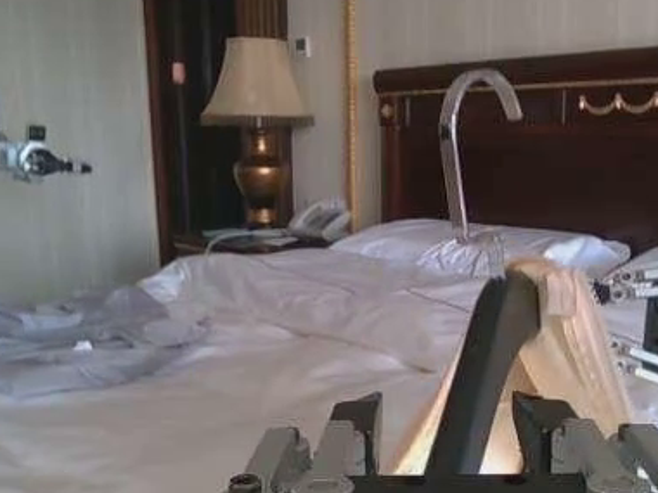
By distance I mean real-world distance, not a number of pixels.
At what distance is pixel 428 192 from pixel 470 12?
61.0 cm

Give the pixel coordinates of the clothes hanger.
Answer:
(475,365)

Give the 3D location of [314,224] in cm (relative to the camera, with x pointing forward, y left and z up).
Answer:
(251.8, 4.7, 8.1)

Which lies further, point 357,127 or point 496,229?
point 357,127

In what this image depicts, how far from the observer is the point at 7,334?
1.213 meters

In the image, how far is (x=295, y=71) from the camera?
287.1cm

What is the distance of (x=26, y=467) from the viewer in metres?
0.790

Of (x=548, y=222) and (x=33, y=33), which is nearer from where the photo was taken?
(x=548, y=222)

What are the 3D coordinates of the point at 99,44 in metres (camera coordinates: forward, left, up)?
(3.595, 1.135, 1.014)

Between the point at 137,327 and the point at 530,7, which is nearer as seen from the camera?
the point at 137,327

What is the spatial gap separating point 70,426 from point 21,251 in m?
2.816

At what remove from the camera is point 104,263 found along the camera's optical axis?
3.730 meters

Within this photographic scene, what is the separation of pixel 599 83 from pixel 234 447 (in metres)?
1.511

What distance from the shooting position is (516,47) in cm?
208.5

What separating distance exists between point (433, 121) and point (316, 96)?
0.639 m

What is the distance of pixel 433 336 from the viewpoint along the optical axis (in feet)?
3.576

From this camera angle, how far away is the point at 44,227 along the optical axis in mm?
3520

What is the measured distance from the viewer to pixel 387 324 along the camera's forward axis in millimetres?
1170
